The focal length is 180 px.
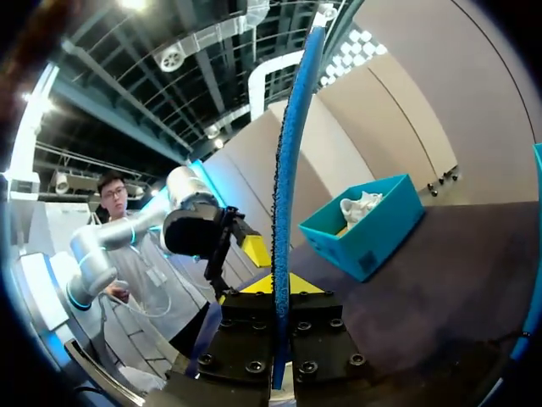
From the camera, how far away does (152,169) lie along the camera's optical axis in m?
5.00

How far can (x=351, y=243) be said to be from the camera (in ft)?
1.24

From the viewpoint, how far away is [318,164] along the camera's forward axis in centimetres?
171.2

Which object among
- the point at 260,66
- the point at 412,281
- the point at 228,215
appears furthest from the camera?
the point at 260,66

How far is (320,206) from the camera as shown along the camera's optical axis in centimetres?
180.1

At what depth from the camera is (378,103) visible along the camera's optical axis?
165.3 cm

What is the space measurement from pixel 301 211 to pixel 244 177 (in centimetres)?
74.5

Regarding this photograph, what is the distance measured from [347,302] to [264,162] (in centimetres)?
168.5

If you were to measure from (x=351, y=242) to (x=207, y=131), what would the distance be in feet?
21.16

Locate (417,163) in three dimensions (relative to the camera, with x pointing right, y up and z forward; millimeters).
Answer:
(1682, 569, 1723)

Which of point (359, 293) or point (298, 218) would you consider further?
point (298, 218)

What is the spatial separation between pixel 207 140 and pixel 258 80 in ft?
10.20

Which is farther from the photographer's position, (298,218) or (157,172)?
(157,172)

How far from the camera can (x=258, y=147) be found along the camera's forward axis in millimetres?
1819

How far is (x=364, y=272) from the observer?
38.4 cm

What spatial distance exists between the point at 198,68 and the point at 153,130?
241.7 centimetres

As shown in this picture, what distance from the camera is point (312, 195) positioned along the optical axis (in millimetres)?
1791

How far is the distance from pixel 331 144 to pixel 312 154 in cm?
32.2

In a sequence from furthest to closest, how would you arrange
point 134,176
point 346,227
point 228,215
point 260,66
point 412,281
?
point 134,176
point 260,66
point 346,227
point 412,281
point 228,215

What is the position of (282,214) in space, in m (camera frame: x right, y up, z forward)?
(0.000, -0.003, 0.073)

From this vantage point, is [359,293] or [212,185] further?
[212,185]

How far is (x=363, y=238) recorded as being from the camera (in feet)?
1.26

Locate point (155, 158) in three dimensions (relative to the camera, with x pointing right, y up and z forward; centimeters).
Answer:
(-440.4, 174.5, 484.5)
